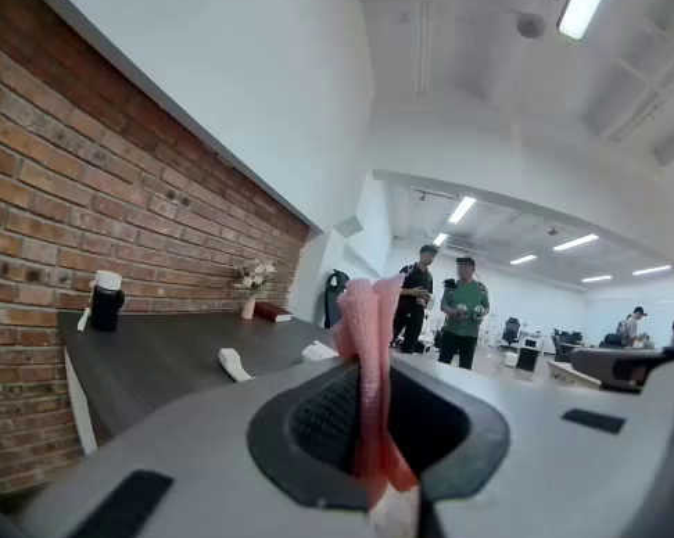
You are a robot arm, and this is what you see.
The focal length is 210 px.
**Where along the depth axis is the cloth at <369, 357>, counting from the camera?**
10.2 centimeters

